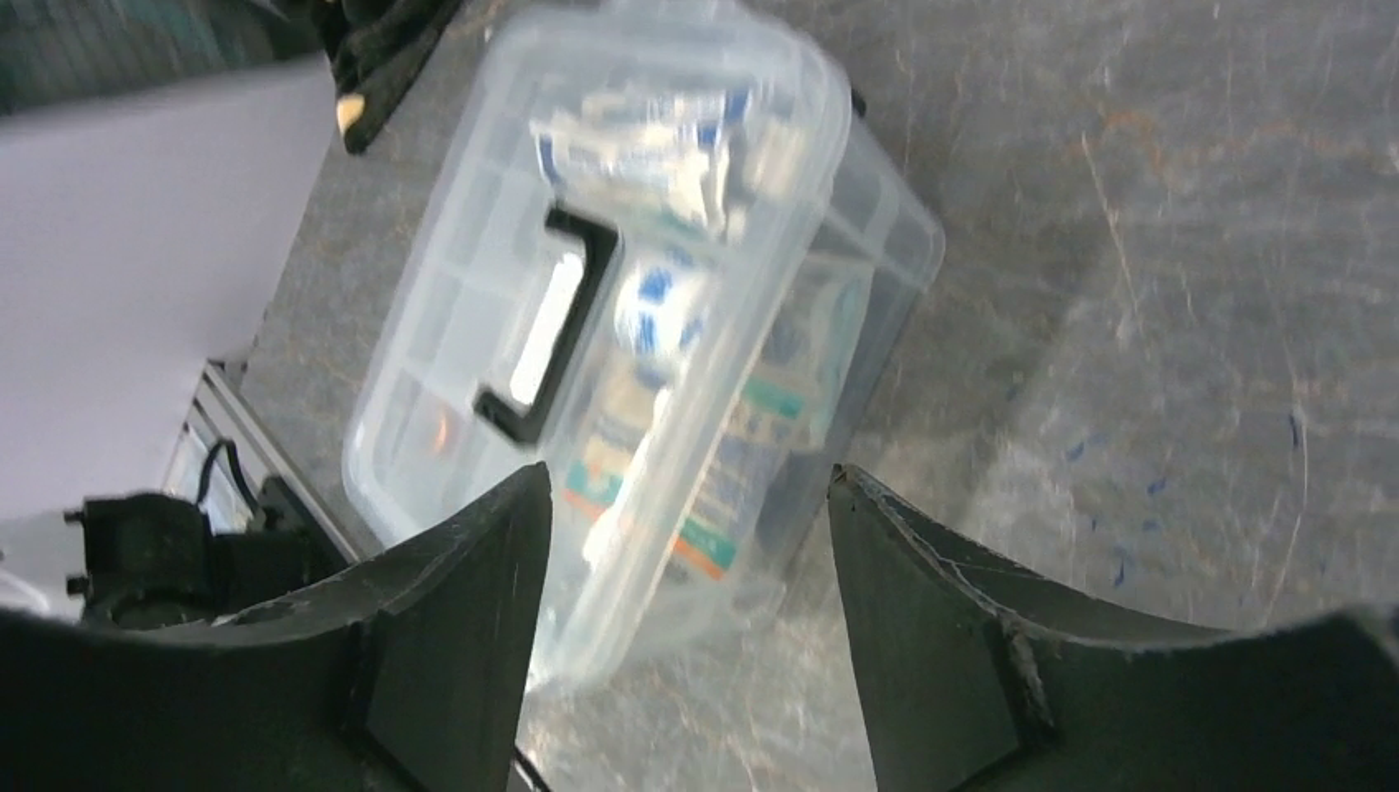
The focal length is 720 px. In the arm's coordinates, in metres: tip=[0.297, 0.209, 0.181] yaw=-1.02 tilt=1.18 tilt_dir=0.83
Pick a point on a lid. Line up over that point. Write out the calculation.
Lid: at (629, 207)
Where the gripper would land: (932, 512)
Offset right in the image ≈ -0.051 m
Offset up in the image ≈ 0.092 m
Image right, in the arm's axes = (cos(yaw), sin(yaw)) = (cos(-1.02), sin(-1.02)) = (0.523, -0.852)
Image up, in the arm's axes = (-sin(yaw), cos(yaw)) = (0.852, 0.523)
Move = offset right * image right + offset up * image up = -0.051 * (0.523, -0.852) + 0.092 * (0.852, 0.523) = (0.052, 0.092) m
Target = tip + move = (0.297, 0.209) + (0.052, 0.092) = (0.349, 0.301) m
Length of the move = sqrt(0.052^2 + 0.092^2) = 0.106 m
Lined up before the move (within 0.02 m)? 0.106 >= 0.02, so no
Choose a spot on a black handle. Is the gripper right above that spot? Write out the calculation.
Black handle: at (522, 424)
Where the gripper would land: (932, 512)
Offset right in the image ≈ -0.093 m
Offset up in the image ≈ 0.025 m
Image right, in the arm's axes = (cos(yaw), sin(yaw)) = (cos(-1.02), sin(-1.02)) = (0.523, -0.852)
Image up, in the arm's axes = (-sin(yaw), cos(yaw)) = (0.852, 0.523)
Move = offset right * image right + offset up * image up = -0.093 * (0.523, -0.852) + 0.025 * (0.852, 0.523) = (-0.027, 0.092) m
Target = tip + move = (0.297, 0.209) + (-0.027, 0.092) = (0.270, 0.301) m
Length of the move = sqrt((-0.027)^2 + 0.092^2) = 0.096 m
Lined up (within 0.02 m)? 0.096 >= 0.02, so no
